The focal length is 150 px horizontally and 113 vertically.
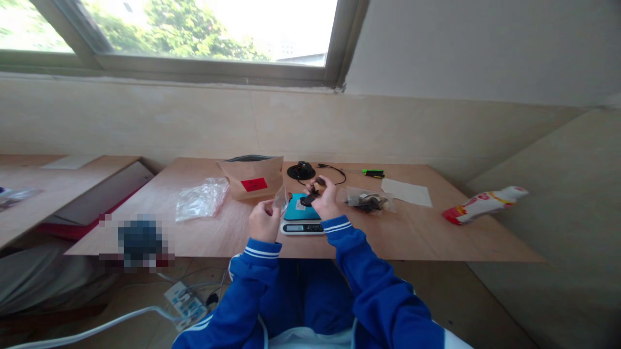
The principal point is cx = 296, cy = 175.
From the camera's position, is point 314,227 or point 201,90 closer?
point 314,227

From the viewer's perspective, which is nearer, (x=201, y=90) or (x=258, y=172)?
(x=258, y=172)

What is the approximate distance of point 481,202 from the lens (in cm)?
41.4

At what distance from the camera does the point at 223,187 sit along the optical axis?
56.5cm

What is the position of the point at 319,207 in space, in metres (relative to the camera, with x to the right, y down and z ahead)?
(0.052, 0.097, 0.350)

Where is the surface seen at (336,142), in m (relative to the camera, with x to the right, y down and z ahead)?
(0.176, -0.194, 0.672)

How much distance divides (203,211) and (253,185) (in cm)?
19.3

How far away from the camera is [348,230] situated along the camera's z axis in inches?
12.33

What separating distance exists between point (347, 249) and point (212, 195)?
46.1 cm

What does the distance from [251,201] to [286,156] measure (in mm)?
318

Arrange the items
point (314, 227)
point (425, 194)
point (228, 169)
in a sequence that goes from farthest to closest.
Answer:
1. point (425, 194)
2. point (314, 227)
3. point (228, 169)

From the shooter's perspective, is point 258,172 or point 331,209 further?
point 258,172

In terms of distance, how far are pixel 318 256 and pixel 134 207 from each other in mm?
602

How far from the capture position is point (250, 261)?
0.268 meters

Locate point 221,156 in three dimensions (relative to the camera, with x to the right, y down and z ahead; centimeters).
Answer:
(-33.9, -11.7, 70.5)

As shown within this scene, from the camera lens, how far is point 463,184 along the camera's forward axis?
0.876 m

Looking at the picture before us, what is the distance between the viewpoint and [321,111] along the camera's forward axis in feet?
1.832

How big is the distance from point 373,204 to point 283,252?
323 millimetres

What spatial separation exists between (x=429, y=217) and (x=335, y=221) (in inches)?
16.22

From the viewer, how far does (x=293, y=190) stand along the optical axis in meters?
0.606

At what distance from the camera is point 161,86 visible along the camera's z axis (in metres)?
0.504

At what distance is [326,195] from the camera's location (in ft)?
1.161

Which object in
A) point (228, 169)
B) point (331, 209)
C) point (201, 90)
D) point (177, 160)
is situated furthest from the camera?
point (177, 160)
